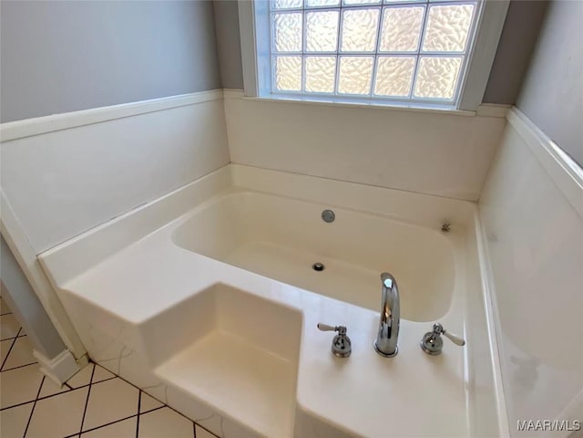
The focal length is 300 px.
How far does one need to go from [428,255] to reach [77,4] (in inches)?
69.3

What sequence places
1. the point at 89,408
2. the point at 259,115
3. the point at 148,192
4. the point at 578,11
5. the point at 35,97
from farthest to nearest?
the point at 259,115
the point at 148,192
the point at 89,408
the point at 35,97
the point at 578,11

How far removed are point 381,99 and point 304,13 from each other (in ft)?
1.87

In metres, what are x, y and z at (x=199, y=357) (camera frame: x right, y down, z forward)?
(-0.36, 0.54, 1.18)

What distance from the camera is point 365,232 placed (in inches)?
66.7

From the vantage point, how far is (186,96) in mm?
1527

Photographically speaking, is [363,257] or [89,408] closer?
[89,408]

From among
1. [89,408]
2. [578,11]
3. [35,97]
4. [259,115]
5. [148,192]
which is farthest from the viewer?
[259,115]

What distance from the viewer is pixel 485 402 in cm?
68

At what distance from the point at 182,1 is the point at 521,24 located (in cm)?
141

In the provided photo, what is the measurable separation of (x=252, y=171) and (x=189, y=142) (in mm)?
421

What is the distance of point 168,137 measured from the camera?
1.49 metres

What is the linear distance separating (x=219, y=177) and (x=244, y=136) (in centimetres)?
29

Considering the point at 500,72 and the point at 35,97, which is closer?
the point at 35,97

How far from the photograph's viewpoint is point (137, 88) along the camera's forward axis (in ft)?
4.21

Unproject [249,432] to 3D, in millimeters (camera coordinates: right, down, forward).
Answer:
(-133, 667, 948)

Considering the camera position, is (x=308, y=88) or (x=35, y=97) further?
(x=308, y=88)

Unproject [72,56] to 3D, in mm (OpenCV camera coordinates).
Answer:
(-757, -562, 1045)

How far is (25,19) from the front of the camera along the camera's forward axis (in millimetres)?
917

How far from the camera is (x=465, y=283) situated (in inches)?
45.2

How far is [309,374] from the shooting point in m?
0.84

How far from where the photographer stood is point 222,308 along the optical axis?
1223 millimetres

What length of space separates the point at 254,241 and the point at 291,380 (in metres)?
1.02
